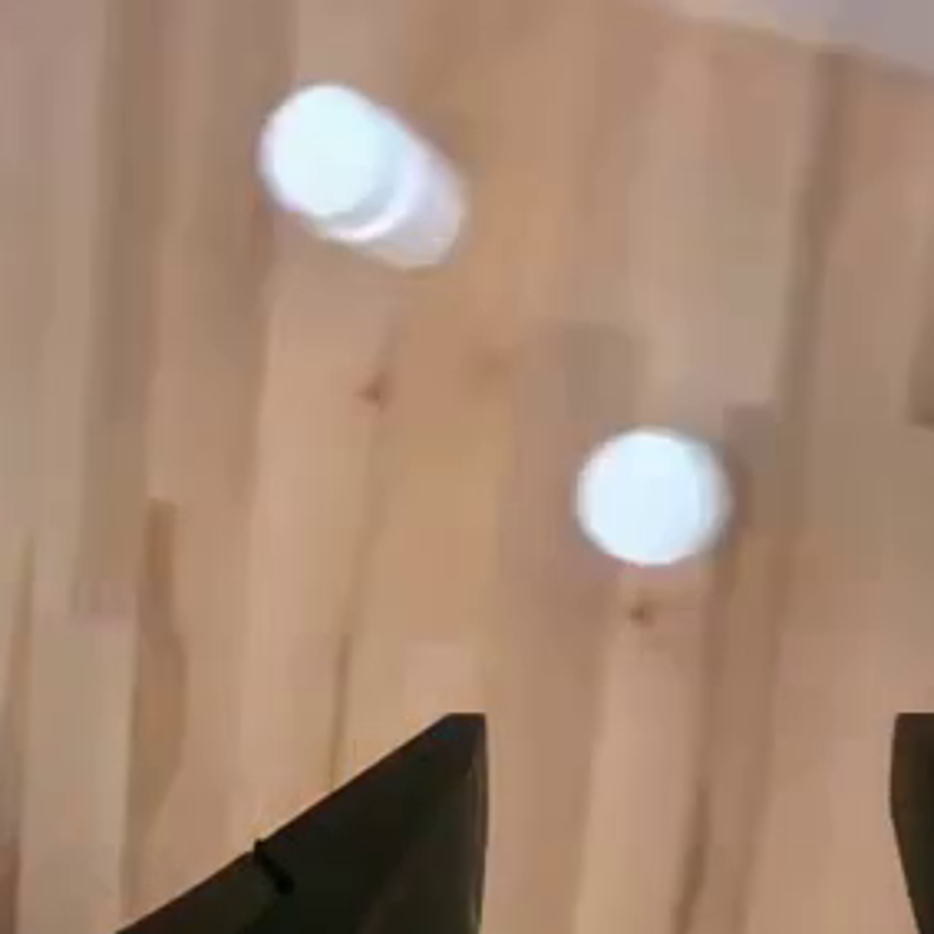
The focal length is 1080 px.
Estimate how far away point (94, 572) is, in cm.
40.5
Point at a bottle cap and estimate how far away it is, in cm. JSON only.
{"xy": [645, 496], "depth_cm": 29.0}
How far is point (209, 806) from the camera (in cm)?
41.1
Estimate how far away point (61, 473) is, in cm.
40.1
